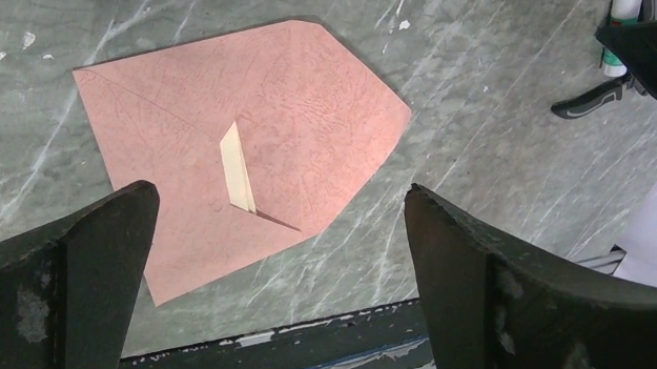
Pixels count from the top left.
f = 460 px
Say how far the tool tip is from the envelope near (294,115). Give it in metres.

Approximately 0.129 m

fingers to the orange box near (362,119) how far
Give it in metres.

Orange box not found

